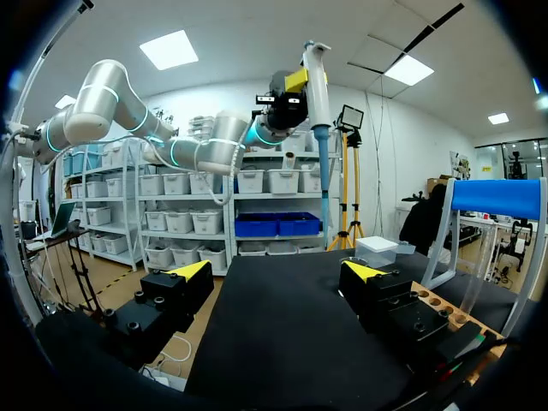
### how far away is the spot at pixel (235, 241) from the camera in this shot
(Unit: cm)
around 177.5 centimetres

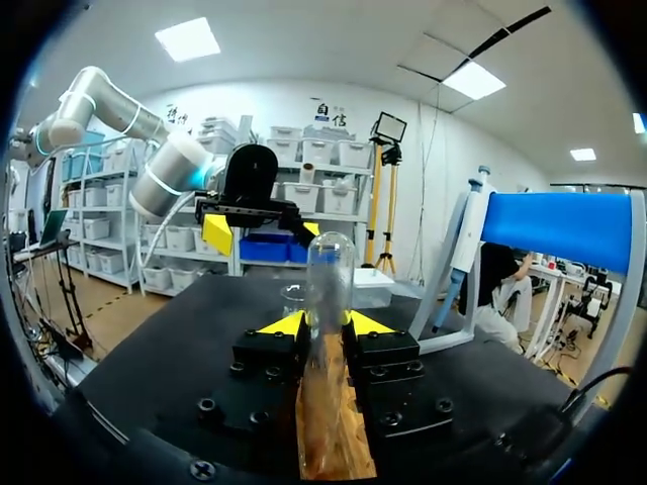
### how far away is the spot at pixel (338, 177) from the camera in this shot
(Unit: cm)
around 191.3 centimetres

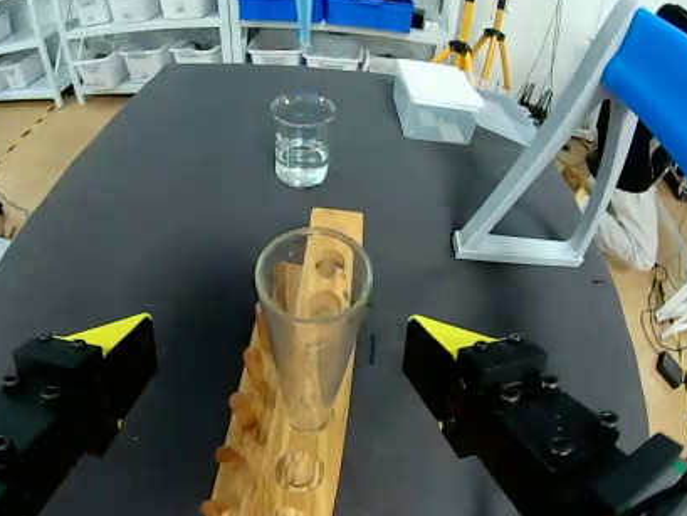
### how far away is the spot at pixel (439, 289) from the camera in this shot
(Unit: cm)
around 31.4 centimetres

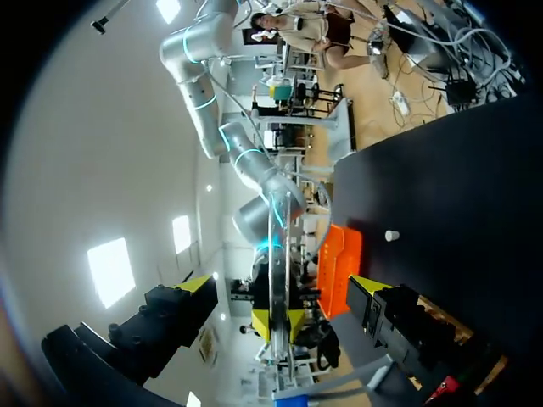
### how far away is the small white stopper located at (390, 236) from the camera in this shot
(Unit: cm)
around 31.4 centimetres

